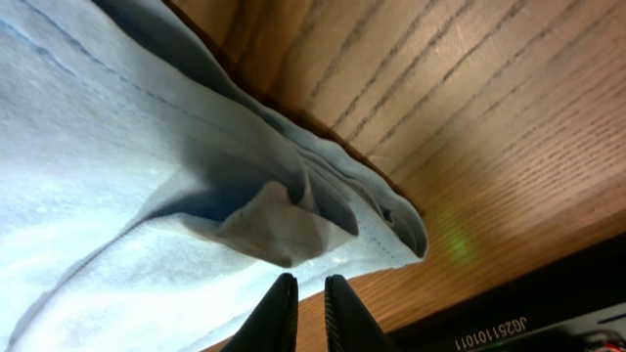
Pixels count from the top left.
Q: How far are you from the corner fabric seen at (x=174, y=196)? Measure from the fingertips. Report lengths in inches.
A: 2.3 inches from the fingertips.
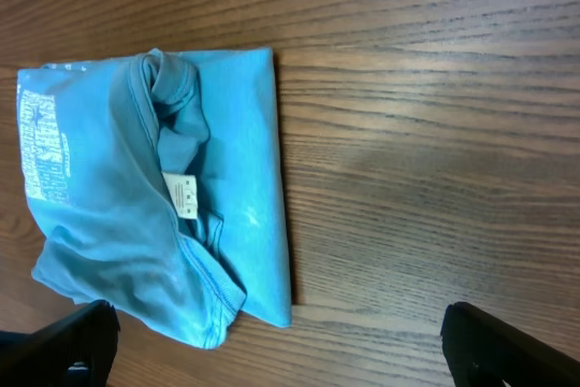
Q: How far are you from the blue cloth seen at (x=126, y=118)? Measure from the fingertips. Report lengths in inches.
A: 6.3 inches from the fingertips.
